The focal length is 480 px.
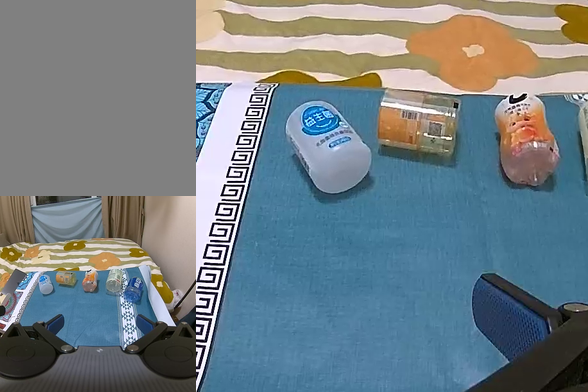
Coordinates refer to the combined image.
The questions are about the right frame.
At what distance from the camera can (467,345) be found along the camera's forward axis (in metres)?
0.369

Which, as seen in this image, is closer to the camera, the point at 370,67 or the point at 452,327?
the point at 452,327

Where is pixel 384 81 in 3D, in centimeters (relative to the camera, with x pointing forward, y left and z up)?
(90.6, 1.2, 21.9)

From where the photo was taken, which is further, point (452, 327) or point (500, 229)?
point (500, 229)

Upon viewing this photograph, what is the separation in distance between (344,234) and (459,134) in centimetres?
18.9

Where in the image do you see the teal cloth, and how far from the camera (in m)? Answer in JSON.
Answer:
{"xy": [361, 271], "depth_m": 0.410}

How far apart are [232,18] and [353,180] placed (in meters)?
0.787

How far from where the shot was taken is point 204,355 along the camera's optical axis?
34.2 cm

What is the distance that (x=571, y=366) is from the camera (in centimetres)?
8.0

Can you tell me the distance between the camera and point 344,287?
1.307 ft

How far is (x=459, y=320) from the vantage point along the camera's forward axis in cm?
38.4

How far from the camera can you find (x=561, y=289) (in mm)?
409

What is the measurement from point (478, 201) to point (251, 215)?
222mm

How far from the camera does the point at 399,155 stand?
1.673 ft

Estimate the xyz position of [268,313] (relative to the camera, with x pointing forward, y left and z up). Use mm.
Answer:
(375, 99, -98)

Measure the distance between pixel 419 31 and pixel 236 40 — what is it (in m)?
0.417

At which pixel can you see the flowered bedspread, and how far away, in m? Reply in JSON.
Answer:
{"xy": [265, 27], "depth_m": 1.028}

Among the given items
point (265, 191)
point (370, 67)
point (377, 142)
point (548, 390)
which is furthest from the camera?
point (370, 67)

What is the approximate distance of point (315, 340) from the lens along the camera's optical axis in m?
0.362

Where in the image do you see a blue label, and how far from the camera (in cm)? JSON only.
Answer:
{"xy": [320, 120], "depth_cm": 44.7}
